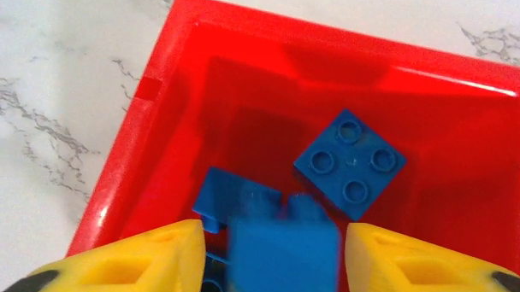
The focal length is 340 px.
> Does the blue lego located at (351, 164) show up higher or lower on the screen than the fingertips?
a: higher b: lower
a: higher
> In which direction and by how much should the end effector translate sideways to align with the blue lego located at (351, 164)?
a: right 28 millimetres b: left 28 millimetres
a: right 28 millimetres
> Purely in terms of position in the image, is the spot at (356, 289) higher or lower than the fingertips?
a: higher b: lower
b: lower
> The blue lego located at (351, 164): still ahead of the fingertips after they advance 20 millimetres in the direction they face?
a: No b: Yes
b: Yes
